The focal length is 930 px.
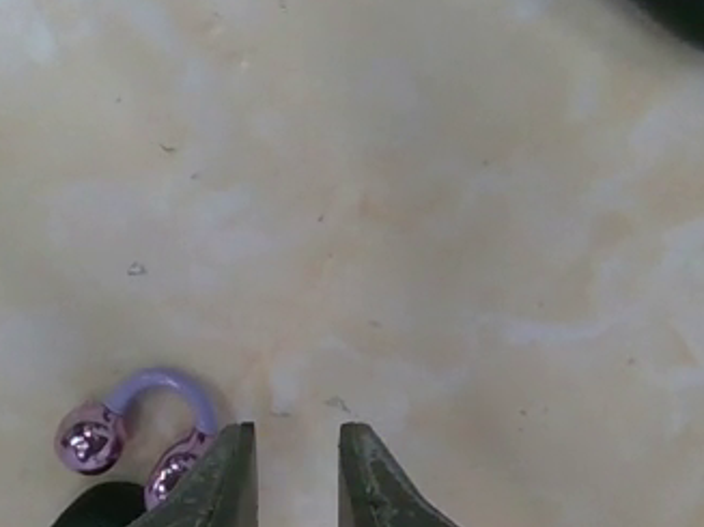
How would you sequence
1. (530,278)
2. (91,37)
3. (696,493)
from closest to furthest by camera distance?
(91,37) → (530,278) → (696,493)

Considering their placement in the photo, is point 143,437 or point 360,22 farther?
point 143,437

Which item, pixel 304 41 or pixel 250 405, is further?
pixel 250 405

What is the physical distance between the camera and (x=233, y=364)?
17.3cm

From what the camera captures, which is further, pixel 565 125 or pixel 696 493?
pixel 696 493

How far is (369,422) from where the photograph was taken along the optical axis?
180 mm

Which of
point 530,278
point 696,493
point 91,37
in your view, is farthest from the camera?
point 696,493

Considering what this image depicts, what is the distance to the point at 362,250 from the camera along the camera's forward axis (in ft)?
0.546

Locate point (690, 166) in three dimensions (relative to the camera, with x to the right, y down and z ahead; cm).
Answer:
(5.9, -1.7, 16.6)

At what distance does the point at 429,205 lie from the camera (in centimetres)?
16.4

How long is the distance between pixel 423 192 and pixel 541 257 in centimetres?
2.5

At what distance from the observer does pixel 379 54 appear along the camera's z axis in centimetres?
15.3

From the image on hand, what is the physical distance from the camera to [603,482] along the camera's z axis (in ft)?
0.625

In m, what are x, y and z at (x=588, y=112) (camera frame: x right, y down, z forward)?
(0.040, -0.025, 0.160)

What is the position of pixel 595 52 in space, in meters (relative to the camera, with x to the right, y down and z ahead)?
(0.040, -0.034, 0.156)

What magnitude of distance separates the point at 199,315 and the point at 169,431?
0.026 m

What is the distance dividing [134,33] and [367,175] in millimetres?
44

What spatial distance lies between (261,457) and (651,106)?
96mm

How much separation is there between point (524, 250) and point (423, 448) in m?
0.045

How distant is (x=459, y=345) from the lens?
0.175 m

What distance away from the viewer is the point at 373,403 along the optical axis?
179 millimetres

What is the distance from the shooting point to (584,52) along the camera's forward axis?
6.15 inches

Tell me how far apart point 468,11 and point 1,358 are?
102 millimetres
